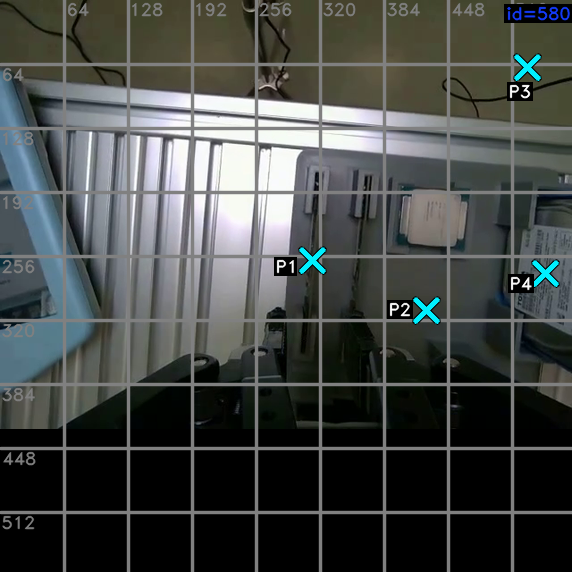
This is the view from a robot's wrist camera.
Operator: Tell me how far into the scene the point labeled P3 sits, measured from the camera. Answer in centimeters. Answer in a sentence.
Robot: The camera is 111.7 centimetres from the point labeled P3.
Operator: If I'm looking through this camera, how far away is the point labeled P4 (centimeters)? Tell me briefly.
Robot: 22.4 centimetres from the camera.
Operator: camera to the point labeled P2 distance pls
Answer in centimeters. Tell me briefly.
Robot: Somewhere near 27.6 centimetres.
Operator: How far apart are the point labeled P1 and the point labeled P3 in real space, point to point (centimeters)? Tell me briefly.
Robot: Estimated: 124.6 centimetres.
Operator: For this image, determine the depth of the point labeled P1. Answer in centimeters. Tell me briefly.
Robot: Roughly 27.4 centimetres.
